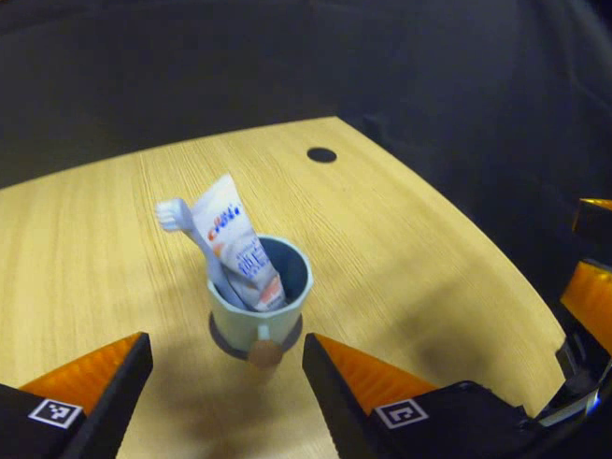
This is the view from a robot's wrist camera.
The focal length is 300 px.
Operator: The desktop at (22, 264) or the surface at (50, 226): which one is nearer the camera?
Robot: desktop at (22, 264)
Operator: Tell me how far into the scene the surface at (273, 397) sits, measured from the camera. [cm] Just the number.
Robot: 17.1
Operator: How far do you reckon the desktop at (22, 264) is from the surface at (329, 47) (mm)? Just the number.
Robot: 478
